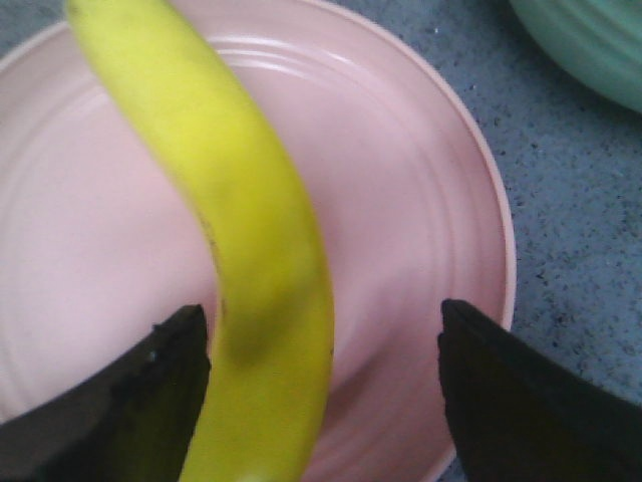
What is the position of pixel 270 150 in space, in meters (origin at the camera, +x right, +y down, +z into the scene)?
(-0.017, -0.023, 0.162)

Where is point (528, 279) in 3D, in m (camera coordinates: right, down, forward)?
(0.079, 0.022, 0.191)

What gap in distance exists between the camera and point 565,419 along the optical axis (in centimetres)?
6.6

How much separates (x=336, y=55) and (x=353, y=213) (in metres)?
0.06

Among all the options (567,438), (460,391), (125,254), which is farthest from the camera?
(125,254)

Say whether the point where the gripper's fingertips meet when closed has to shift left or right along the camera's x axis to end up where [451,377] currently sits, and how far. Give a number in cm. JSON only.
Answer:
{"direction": "right", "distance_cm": 2.9}

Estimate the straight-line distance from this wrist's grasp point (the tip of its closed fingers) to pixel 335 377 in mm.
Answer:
58

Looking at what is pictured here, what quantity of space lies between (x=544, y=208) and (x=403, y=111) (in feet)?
0.23

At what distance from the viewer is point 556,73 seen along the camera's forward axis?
219 millimetres

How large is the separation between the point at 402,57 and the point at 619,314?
128 mm

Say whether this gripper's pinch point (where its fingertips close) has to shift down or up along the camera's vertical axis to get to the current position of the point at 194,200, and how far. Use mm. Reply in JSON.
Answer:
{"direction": "up", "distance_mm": 40}

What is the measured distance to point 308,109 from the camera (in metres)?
0.20

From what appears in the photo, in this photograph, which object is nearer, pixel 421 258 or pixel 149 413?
pixel 149 413

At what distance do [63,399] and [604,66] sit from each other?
172 millimetres

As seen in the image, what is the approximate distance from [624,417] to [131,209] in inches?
6.54

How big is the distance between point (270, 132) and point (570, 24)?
0.10 meters

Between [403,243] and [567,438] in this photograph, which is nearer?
[567,438]

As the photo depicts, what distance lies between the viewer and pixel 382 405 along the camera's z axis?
0.16 m

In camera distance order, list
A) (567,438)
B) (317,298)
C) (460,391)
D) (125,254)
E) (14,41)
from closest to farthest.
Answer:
(567,438), (460,391), (317,298), (125,254), (14,41)

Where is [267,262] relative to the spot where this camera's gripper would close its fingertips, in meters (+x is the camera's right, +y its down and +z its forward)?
(-0.016, -0.020, 0.034)

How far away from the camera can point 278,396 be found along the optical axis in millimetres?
143

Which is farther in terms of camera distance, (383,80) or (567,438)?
(383,80)

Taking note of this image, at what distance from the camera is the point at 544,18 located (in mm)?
170

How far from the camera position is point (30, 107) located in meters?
0.19

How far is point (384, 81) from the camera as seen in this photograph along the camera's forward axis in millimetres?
192

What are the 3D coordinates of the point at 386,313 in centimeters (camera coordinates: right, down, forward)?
(2.3, 3.3, 17.7)

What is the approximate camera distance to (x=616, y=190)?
0.675 feet
